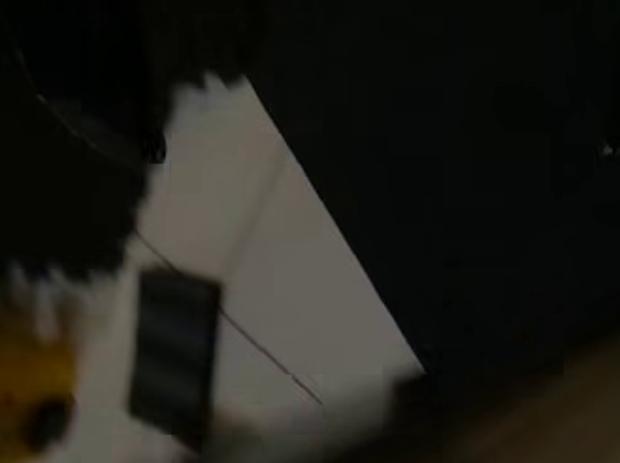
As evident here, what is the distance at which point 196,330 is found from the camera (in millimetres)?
800

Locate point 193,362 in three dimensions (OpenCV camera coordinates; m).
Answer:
(-0.127, 0.142, 0.805)

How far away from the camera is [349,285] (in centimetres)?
70.6

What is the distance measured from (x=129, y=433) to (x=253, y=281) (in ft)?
0.85

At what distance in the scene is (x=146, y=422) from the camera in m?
0.84

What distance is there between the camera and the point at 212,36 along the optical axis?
746 millimetres

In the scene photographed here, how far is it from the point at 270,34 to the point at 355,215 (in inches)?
8.23

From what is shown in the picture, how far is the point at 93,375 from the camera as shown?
0.89 meters

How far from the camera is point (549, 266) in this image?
23.22 inches

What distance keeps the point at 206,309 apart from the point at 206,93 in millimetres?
230

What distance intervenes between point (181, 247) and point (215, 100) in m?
0.17

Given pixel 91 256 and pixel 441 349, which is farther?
pixel 91 256

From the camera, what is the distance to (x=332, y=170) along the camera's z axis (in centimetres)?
71.7

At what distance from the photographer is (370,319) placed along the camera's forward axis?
27.30 inches

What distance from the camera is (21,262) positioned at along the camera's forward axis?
82.2cm

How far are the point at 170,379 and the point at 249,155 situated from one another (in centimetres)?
26.4

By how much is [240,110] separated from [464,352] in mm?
335

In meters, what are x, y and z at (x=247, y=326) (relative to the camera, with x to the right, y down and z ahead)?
(-0.065, 0.099, 0.774)

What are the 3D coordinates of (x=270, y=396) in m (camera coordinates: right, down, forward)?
(-0.041, 0.169, 0.761)
